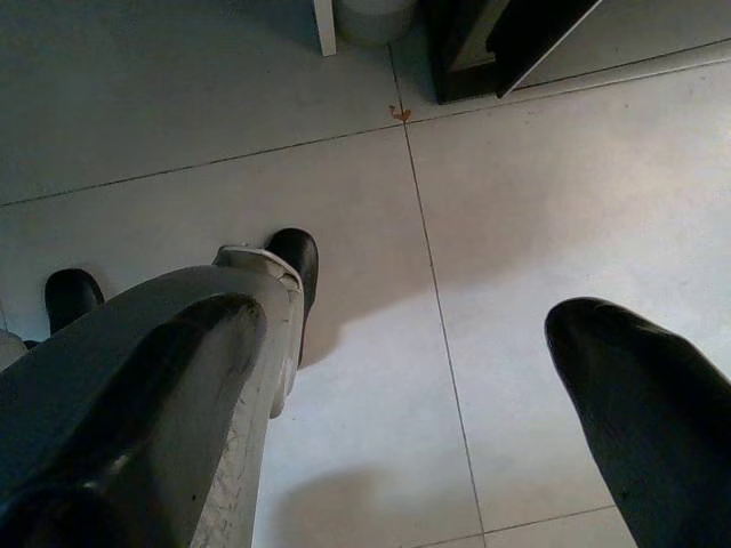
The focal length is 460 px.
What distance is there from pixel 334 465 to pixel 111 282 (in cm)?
38.6

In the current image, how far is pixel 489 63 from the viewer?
0.558m

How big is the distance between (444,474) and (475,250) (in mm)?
316

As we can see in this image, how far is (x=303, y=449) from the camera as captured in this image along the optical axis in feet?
2.098

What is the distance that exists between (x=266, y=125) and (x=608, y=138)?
1.448ft

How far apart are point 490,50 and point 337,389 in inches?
18.25

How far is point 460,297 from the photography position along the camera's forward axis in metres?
0.617

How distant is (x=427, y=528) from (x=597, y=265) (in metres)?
0.437

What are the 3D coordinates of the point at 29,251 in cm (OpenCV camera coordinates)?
(-43.5, -2.2, 59.8)

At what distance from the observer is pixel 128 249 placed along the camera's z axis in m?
0.597

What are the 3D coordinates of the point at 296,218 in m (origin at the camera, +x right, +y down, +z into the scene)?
(-0.090, -0.065, 0.601)

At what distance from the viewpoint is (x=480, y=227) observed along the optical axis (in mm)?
607

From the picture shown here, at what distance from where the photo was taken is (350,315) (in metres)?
0.619

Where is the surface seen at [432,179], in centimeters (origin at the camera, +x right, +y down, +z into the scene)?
(8.6, -11.5, 59.8)

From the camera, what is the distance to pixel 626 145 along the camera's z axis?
60.3 centimetres

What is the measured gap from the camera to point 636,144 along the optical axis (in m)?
0.603

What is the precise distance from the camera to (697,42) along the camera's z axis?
23.38 inches

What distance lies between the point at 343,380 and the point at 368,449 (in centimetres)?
10.5
